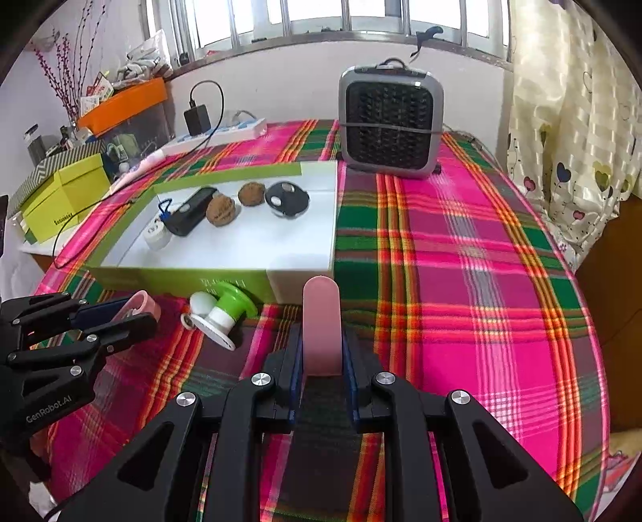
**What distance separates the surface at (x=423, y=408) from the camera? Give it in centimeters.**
6.6 centimeters

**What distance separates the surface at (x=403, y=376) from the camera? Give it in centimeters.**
12.7 centimeters

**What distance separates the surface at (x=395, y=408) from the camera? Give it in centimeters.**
6.4 centimeters

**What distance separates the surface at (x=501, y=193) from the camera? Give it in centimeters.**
24.9 centimeters

